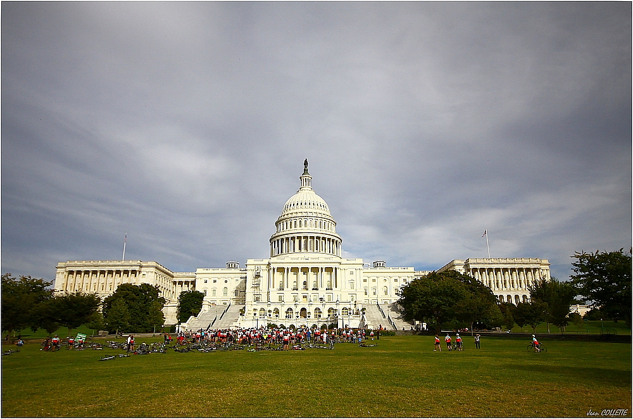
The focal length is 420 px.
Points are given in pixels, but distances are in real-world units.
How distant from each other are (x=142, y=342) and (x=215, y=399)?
3953cm

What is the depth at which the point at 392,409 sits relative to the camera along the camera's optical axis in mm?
13422

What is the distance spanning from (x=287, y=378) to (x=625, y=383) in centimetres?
1397

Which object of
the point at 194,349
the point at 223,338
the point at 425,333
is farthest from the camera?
the point at 425,333

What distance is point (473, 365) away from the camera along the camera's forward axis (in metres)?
23.9

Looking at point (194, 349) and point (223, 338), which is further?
point (223, 338)

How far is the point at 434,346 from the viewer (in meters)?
39.8

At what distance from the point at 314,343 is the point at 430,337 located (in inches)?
904

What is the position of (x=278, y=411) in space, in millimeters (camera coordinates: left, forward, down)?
(1214, 13258, 6412)

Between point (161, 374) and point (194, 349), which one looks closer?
point (161, 374)

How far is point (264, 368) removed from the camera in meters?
23.7

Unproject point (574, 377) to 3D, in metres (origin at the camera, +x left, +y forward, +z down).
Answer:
(-11.45, 18.56, 7.46)

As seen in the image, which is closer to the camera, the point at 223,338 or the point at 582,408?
the point at 582,408

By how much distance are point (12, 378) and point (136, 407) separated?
10.5 metres

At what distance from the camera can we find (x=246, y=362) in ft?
87.5

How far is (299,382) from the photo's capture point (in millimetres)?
18234

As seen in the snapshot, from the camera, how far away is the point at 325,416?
12.7m

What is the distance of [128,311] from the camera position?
222 ft

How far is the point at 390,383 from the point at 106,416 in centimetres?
1092

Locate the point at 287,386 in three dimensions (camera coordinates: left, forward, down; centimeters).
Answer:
(119, 1734, 734)

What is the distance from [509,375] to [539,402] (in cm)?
601

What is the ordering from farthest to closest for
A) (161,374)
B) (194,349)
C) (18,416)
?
(194,349), (161,374), (18,416)

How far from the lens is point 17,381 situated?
745 inches
